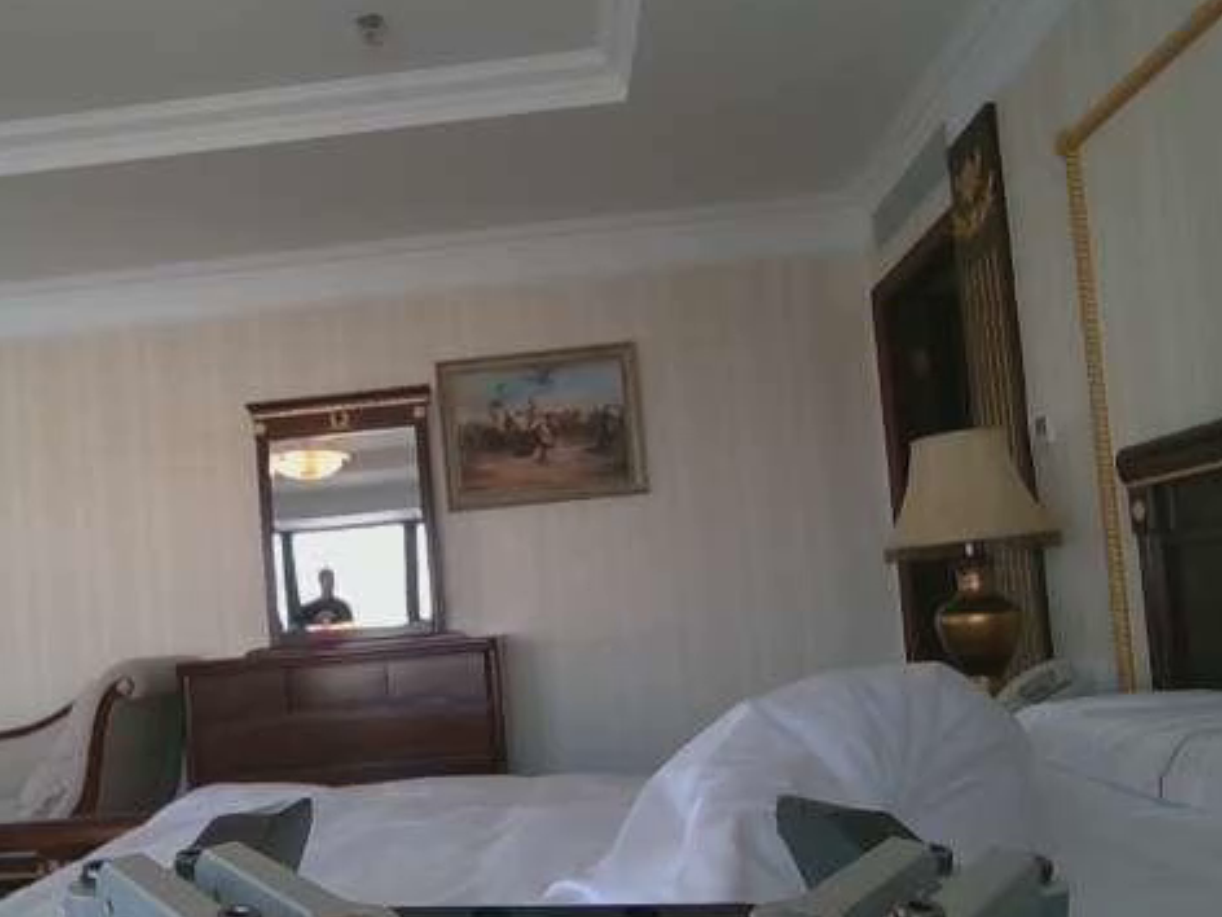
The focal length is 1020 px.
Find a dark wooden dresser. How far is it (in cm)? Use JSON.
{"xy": [387, 711], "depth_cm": 358.3}
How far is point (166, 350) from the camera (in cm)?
415.7
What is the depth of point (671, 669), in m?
3.976
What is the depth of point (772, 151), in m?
3.556
